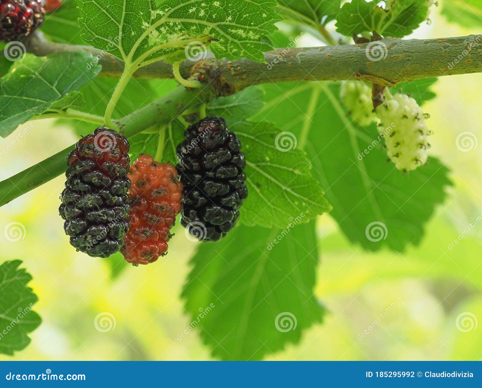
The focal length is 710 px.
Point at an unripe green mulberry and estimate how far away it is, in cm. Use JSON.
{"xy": [404, 131], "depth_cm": 14.8}
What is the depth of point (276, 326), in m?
0.209
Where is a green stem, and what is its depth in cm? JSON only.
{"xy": [72, 116], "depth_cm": 12.9}
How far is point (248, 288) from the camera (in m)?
0.209
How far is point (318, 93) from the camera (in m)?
0.201
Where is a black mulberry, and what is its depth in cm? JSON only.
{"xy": [97, 193], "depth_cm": 11.7}
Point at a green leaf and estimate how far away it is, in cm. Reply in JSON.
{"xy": [263, 160], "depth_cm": 15.0}
